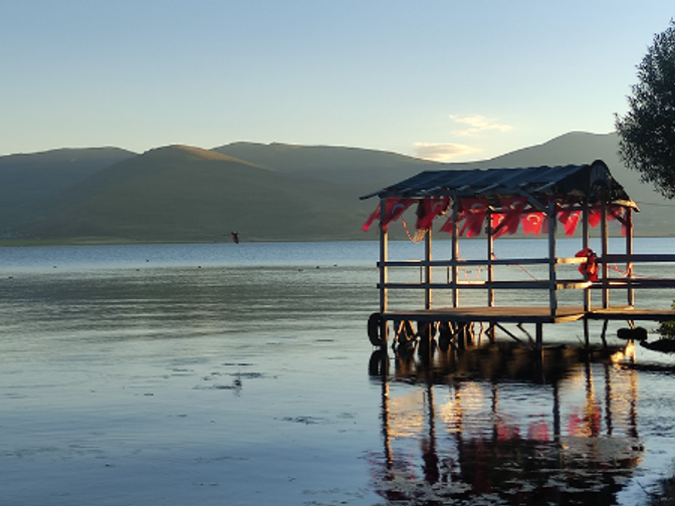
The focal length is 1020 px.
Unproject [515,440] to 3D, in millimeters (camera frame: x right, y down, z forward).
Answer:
(2498, 2627, 14358)

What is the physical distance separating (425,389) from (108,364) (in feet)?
27.7

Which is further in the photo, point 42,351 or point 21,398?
point 42,351

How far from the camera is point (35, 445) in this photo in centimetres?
1446

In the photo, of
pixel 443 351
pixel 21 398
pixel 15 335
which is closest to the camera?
pixel 21 398

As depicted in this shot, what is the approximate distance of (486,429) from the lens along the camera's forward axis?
15169mm

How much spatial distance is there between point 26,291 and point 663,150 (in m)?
44.1

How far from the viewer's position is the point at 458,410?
1703 cm

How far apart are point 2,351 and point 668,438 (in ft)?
62.2

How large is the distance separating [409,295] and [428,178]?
29.7 m

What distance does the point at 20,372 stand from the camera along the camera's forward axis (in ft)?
74.7

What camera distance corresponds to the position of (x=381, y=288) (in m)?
27.5

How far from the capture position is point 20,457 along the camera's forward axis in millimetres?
13676

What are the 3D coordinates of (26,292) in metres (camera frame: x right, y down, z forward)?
(-18.90, 2.41, 61.27)

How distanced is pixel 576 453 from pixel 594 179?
46.2ft

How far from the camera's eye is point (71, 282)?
75128 millimetres

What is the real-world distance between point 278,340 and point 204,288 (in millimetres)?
35287

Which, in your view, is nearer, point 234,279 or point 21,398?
point 21,398

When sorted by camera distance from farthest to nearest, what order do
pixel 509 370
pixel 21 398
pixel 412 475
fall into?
1. pixel 509 370
2. pixel 21 398
3. pixel 412 475

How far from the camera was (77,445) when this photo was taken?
47.4 feet

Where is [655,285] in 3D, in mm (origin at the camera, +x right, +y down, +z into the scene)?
(7899, 812, 25577)

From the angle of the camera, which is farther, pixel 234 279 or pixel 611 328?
pixel 234 279

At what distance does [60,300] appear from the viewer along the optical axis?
52.5 meters
